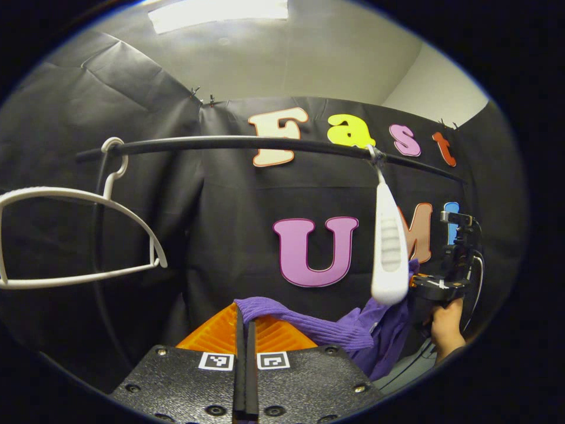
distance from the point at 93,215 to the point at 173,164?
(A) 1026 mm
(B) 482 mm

B

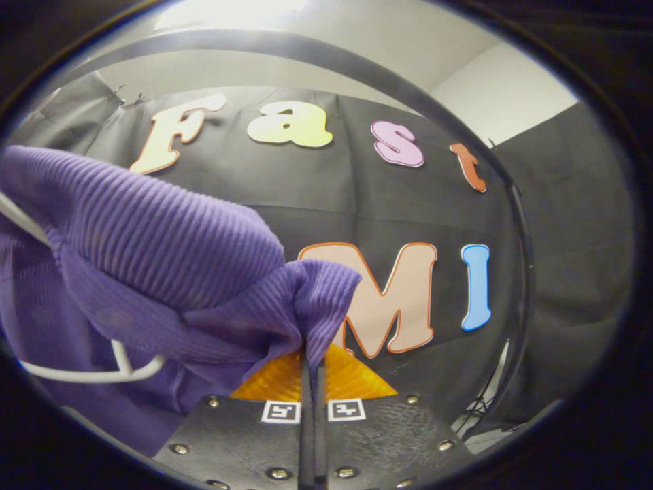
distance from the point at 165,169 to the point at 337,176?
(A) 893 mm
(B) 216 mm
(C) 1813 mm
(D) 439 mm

D

